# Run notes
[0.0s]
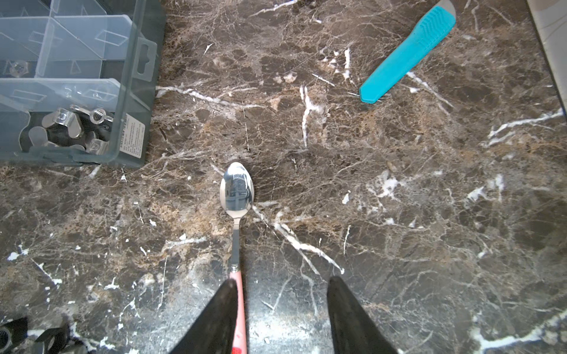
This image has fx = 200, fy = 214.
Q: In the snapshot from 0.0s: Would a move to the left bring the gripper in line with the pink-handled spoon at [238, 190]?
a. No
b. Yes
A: b
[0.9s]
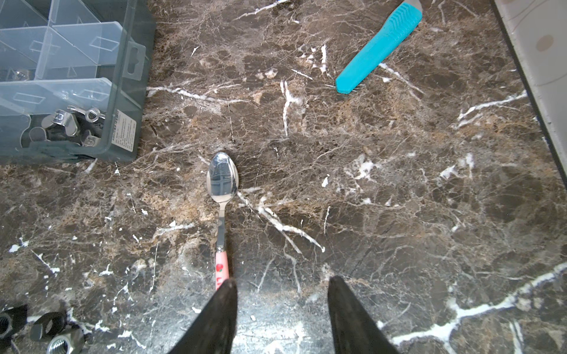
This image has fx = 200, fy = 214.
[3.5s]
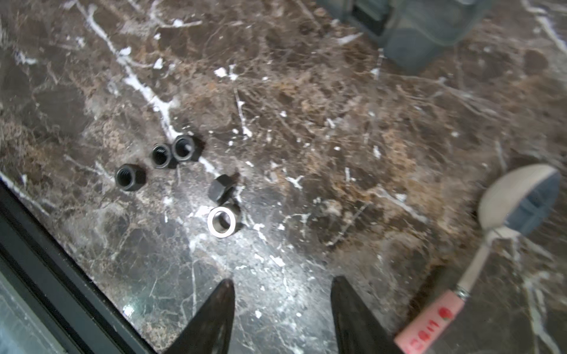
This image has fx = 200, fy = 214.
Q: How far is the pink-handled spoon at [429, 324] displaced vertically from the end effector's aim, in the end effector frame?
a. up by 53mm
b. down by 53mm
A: b
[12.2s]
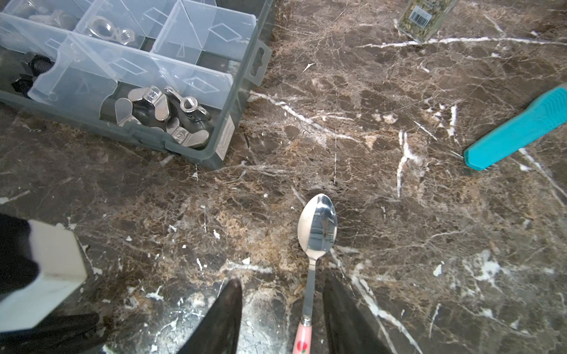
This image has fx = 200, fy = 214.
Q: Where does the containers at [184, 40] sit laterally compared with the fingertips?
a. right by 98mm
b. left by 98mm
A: b
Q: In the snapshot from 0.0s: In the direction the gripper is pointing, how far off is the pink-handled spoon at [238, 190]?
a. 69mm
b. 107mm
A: b
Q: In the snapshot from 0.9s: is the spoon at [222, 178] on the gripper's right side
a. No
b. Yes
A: a
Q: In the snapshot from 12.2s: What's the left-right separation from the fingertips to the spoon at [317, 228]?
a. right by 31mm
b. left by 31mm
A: a
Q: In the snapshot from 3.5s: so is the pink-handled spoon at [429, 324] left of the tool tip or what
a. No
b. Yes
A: a
